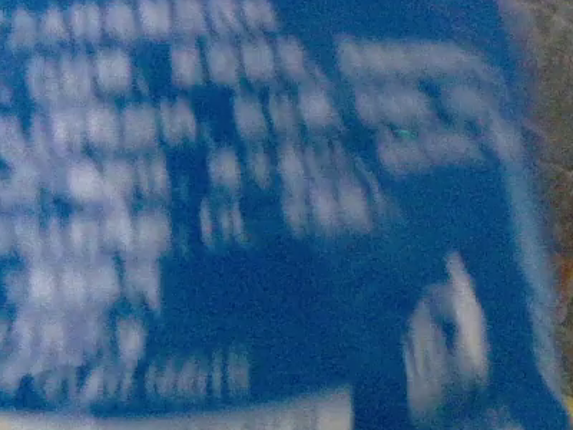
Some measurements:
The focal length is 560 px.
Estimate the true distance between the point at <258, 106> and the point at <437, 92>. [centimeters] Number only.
2.3
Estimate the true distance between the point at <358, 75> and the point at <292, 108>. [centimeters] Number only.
0.9
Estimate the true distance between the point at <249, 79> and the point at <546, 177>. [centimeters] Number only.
4.6
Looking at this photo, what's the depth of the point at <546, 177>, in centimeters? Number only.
8.0
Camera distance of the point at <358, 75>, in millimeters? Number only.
65
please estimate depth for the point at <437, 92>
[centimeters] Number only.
6.8
